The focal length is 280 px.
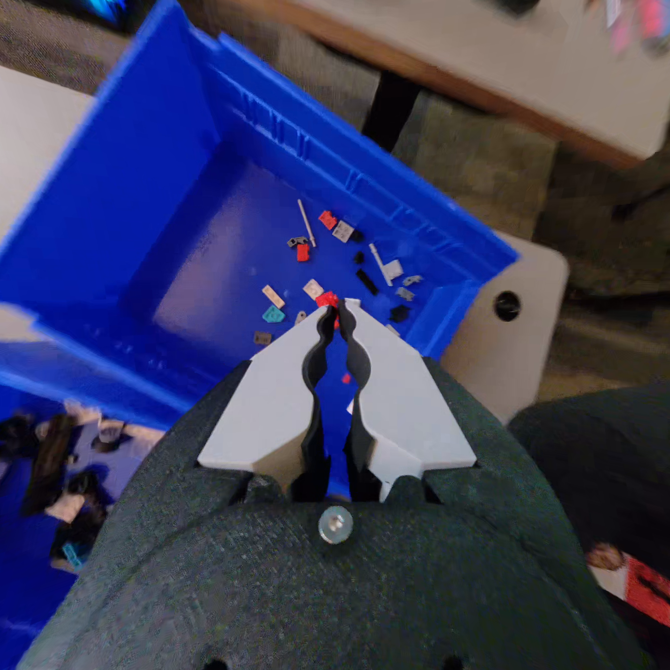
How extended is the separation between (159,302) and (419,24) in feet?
1.502

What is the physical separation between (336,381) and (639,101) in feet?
1.945

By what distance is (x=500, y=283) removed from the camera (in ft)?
1.042

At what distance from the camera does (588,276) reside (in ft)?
4.163

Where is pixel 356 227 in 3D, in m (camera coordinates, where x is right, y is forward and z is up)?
(0.022, 0.282, 0.108)

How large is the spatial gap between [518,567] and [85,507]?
13.96 inches

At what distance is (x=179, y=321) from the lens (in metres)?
0.267

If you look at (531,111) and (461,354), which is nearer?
(461,354)

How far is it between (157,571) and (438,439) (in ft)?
0.198

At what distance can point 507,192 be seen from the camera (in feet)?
3.952

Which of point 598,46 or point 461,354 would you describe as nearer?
point 461,354

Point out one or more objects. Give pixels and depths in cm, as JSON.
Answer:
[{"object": "blue bin", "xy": [152, 203], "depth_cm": 23.5}, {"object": "black plate", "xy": [366, 282], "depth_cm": 28.7}, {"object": "grey rod", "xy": [306, 222], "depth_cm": 27.7}]

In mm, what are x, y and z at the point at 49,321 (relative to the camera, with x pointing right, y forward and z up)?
(-176, 174, 9)

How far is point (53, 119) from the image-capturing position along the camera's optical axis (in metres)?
0.247

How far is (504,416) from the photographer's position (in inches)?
12.78

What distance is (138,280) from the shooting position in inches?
10.29

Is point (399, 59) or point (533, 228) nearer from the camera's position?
point (399, 59)

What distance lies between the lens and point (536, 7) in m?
0.376
